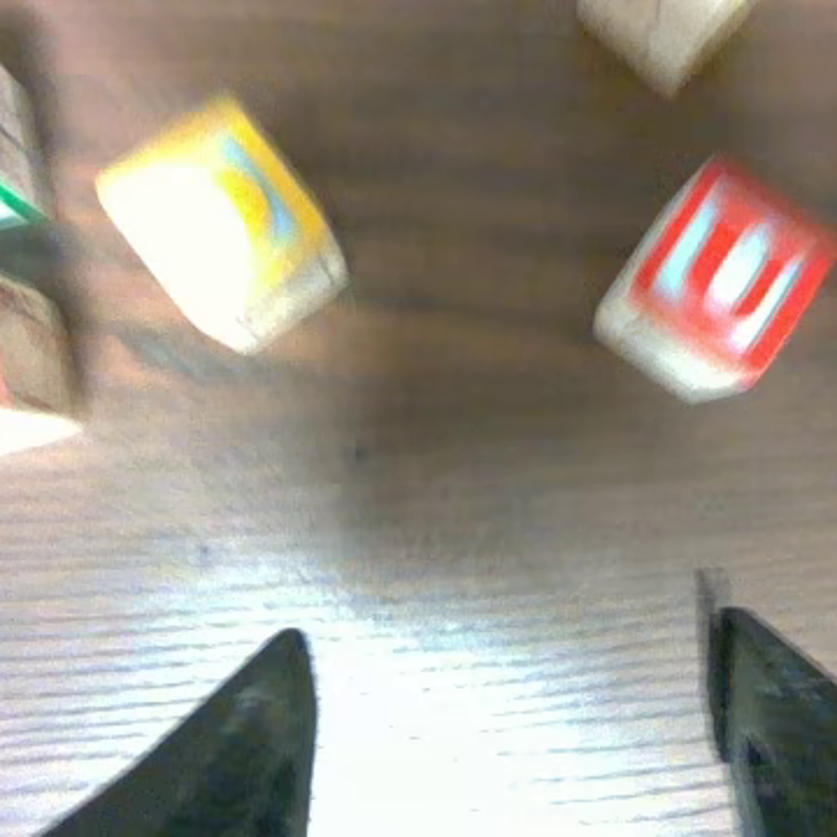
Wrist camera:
For the tool tip to get to the cube at (707, 298), move it four centimetres right, three centimetres up and six centimetres forward.
